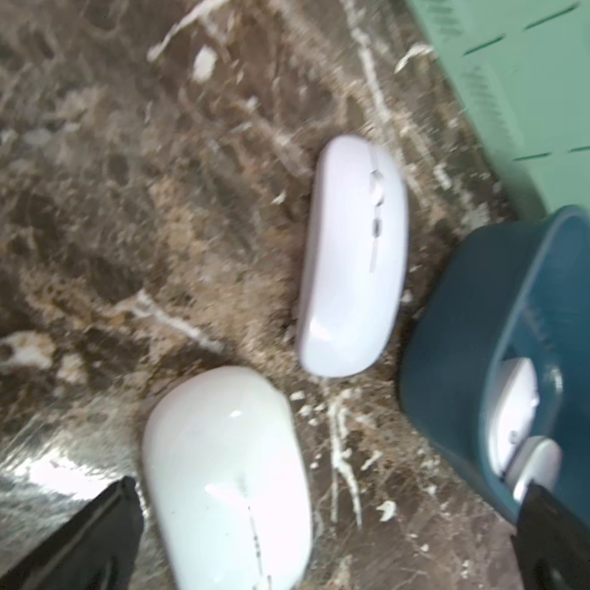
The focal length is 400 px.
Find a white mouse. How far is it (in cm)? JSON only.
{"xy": [225, 471], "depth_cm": 14.5}
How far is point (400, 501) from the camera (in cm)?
25.3
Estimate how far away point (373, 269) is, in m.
0.189
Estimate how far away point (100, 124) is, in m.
0.138
